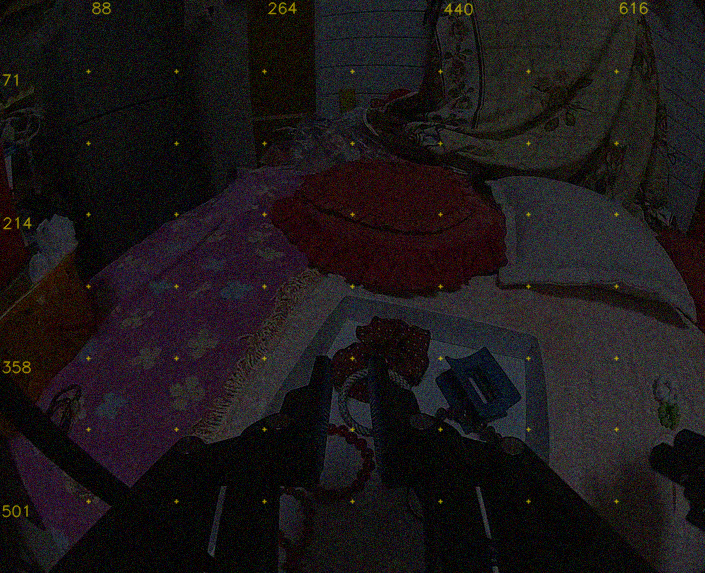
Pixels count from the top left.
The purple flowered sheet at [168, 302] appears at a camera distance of 35 centimetres.
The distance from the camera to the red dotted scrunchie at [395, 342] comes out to 26 centimetres.
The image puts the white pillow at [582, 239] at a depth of 33 centimetres.
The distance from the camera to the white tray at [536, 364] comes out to 23 centimetres.
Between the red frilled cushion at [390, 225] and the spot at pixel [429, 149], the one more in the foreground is the red frilled cushion at [390, 225].
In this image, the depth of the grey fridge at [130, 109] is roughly 71 centimetres.
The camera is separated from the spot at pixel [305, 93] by 103 centimetres.
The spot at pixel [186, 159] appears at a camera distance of 108 centimetres.
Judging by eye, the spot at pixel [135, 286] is 37 centimetres from the camera.
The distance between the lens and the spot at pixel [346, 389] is 22 centimetres.
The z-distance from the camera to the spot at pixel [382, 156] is 75 centimetres.
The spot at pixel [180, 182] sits 110 centimetres from the camera.
